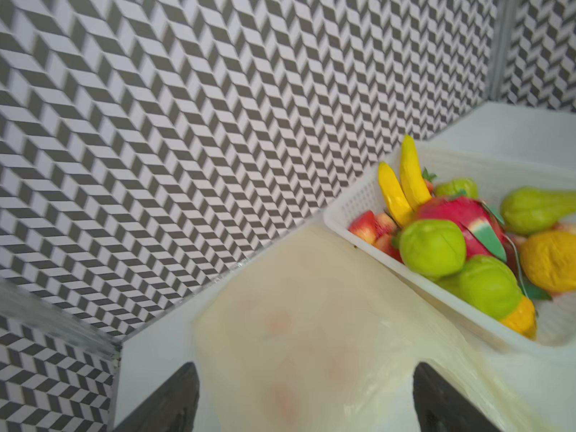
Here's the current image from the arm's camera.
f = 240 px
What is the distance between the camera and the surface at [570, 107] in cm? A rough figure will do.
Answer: 58 cm
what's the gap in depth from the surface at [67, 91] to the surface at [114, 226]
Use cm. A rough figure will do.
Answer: 10 cm
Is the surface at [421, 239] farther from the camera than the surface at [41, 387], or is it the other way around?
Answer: The surface at [41, 387]
